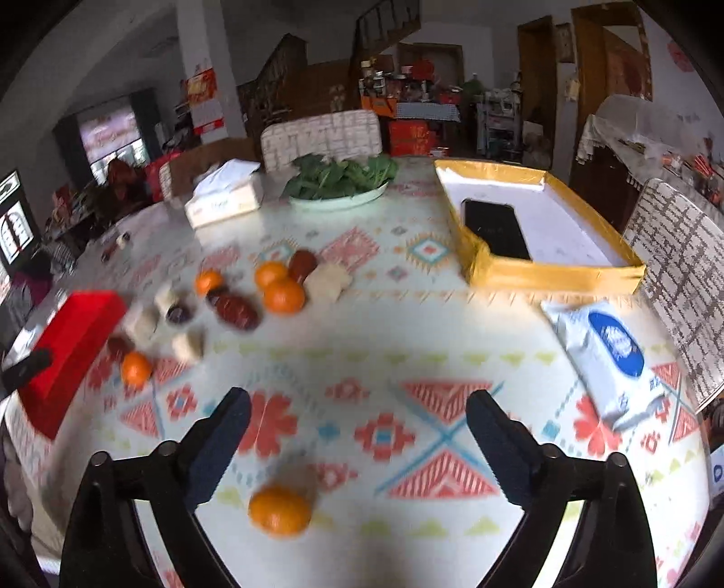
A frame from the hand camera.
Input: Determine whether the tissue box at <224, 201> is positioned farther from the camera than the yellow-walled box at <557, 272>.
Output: yes
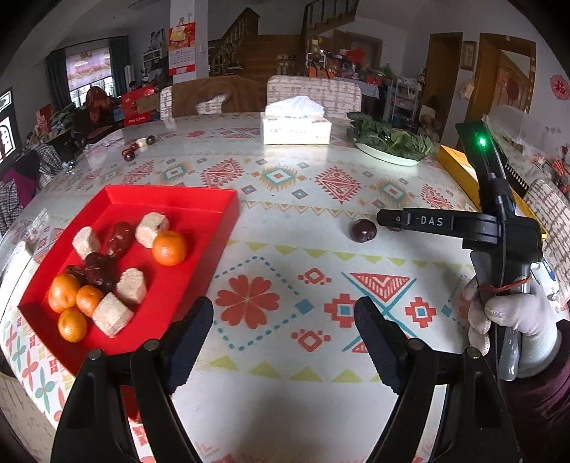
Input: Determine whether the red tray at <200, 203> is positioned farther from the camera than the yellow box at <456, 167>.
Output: no
